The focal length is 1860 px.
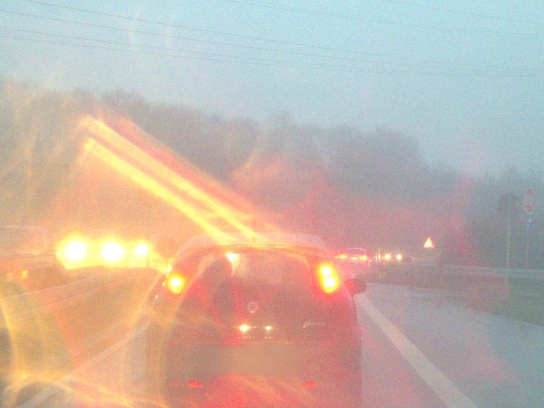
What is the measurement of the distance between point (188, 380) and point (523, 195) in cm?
5055

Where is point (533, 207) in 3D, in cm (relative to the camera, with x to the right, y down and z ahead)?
(878, 11, 6245)

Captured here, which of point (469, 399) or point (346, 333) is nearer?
point (346, 333)

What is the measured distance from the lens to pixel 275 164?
13071mm

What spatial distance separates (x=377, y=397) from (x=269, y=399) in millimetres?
754

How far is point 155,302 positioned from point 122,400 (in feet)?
2.37

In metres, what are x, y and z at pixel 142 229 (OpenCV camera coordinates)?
(-0.89, 0.18, 12.88)

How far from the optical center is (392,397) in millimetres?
12901

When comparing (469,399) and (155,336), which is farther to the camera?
(469,399)

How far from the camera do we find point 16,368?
56.9 ft

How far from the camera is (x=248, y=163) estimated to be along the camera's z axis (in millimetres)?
13041

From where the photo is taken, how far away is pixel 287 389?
12.9 m

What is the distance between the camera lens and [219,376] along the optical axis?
12850 millimetres

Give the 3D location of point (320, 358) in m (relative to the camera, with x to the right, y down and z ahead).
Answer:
(0.34, 1.06, 12.86)

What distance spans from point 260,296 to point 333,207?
2.63ft

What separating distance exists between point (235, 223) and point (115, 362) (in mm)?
1269

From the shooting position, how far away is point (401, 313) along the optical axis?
512 inches

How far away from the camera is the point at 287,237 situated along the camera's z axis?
513 inches

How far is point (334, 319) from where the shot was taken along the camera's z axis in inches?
511

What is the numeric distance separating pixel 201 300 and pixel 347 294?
1.06 m
